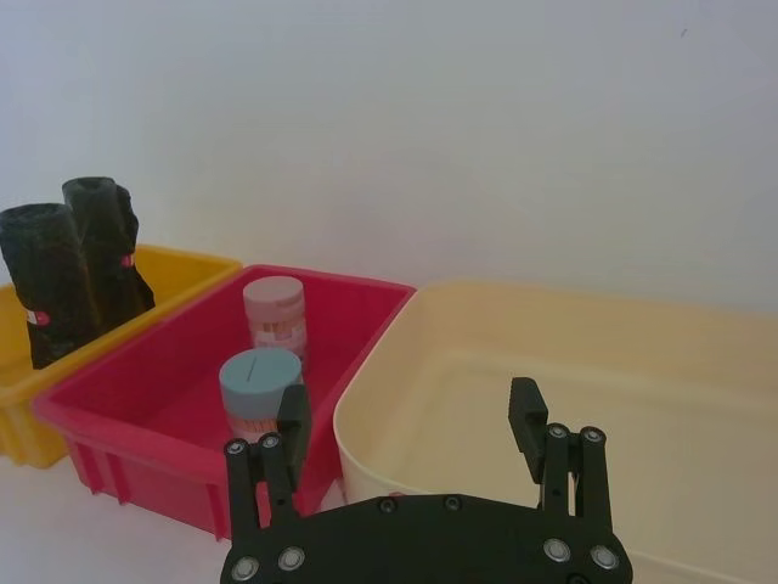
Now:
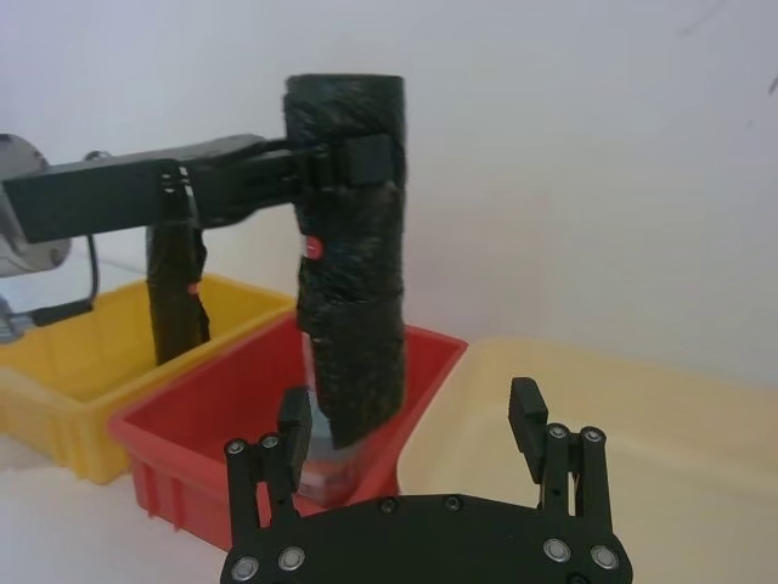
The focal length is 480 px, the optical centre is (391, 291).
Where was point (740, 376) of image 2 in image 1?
[687, 296]
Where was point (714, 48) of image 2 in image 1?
out of view
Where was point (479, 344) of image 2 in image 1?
[427, 288]
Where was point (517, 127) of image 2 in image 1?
[448, 58]
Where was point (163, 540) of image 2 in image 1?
[111, 515]
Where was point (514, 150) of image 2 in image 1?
[448, 84]
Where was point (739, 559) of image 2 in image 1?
[683, 467]
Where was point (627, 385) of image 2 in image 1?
[576, 314]
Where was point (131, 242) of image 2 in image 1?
hidden
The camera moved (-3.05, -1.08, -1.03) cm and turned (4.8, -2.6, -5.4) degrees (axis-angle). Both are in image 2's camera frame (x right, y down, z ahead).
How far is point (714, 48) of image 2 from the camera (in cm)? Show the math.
Match in image 1: out of view, so can't triangulate
Estimated depth ≈ 38.2 cm
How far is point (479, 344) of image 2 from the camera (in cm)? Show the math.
Match in image 1: (427, 288)
Lens distortion: small
With the camera's turn undone = (427, 288) rotated by (-4.8, 2.6, 5.4) degrees = (447, 333)
Shift in x = 447 - 479 = -32 px
Pixels from centre = 447 - 391 = 56 px
Depth = (focal length * move right - pixels from centre * move ahead) / shift = (480 * (-3.05) - 56 * (-1.03)) / (-32) = (-1464 - (-57.68)) / (-32) = -1406.32 / (-32) = 43.9 cm
